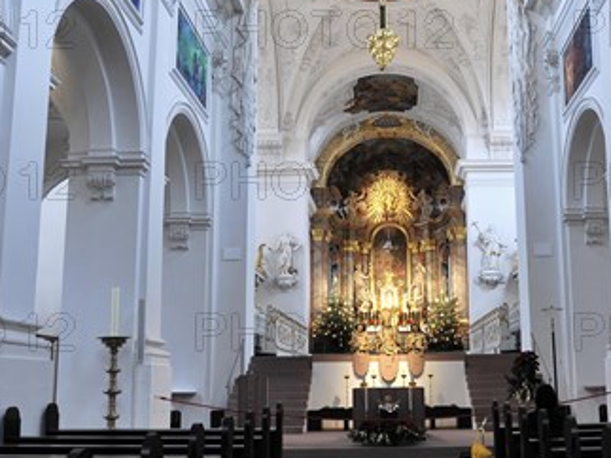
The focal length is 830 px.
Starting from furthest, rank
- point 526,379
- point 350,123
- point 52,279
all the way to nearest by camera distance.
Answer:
1. point 350,123
2. point 52,279
3. point 526,379

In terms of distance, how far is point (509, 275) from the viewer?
72.8ft

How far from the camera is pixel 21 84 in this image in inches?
249

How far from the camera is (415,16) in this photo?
67.7 ft

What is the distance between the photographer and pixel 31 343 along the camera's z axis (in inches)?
244

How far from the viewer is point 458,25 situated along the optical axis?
2047 centimetres

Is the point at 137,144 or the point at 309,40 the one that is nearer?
the point at 137,144

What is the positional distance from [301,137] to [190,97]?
1127 cm

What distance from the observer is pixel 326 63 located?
22.0 metres

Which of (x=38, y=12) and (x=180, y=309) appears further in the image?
(x=180, y=309)

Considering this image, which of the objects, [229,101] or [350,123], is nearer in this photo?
[229,101]

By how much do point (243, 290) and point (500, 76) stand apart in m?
10.4

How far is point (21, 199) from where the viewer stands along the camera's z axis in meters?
6.29

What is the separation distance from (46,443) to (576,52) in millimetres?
9058

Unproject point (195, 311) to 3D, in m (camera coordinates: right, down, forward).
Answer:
(-1.58, 1.20, 12.29)

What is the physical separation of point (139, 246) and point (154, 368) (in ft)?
4.36

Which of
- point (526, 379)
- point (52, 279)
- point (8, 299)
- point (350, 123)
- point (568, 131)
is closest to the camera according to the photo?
point (8, 299)

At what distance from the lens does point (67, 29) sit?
28.7 ft

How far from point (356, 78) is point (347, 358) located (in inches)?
313

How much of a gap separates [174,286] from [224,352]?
4.78 ft

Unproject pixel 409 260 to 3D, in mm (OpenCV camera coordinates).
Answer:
(3406, 1020, 26972)

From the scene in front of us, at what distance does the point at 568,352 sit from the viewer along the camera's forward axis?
1200 cm

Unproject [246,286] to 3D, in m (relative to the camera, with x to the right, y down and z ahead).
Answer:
(-0.96, 0.96, 14.01)
